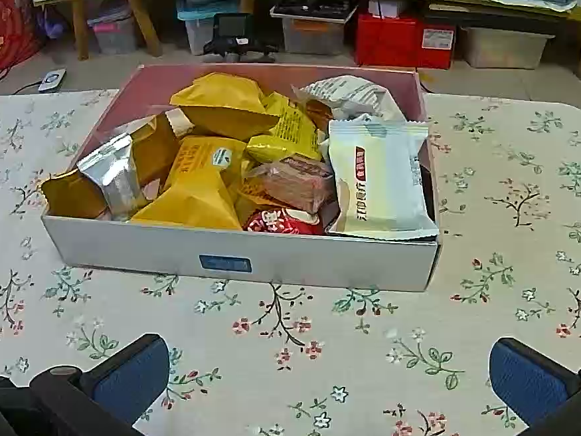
10 centimetres wide hole, the yellow snack bag at (224, 105) pass or not
Return a boolean.
true

Estimate depth: the box at (319, 261). Report lengths in centimetres. Roughly is fine. Just the number.
29

